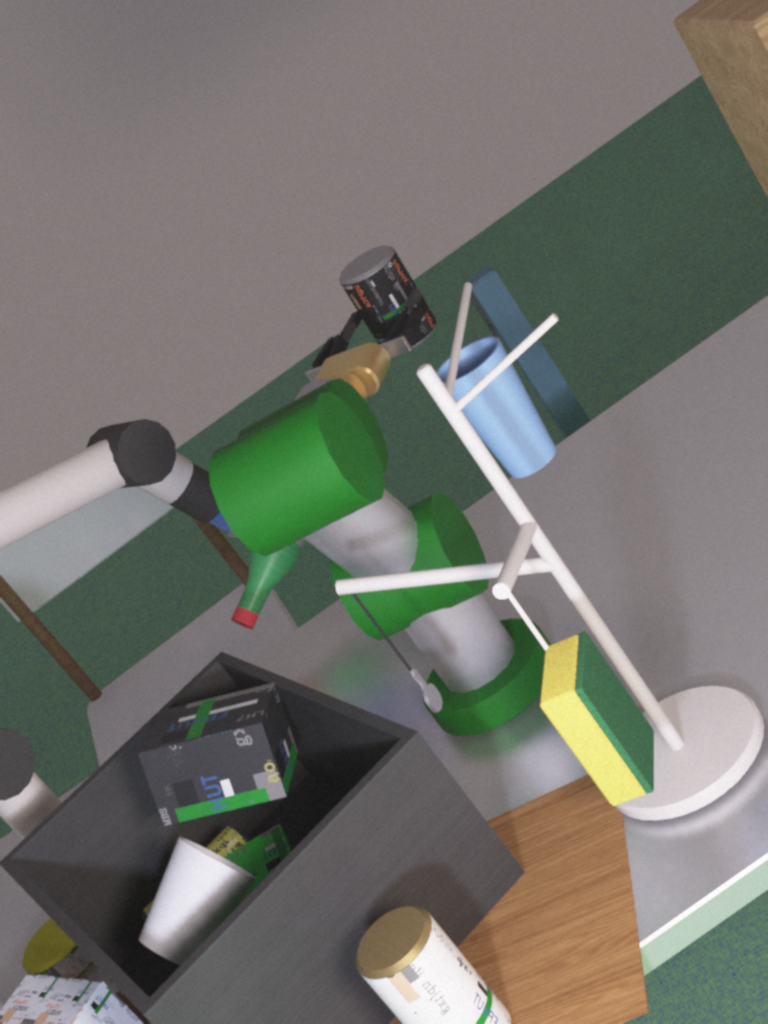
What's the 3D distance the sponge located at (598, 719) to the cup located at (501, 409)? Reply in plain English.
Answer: I'd say 0.33 m.
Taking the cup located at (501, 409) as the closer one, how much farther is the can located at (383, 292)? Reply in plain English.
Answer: About 0.45 m further away.
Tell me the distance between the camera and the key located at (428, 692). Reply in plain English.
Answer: Close to 1.30 m.
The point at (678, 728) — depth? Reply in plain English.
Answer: About 1.31 m.
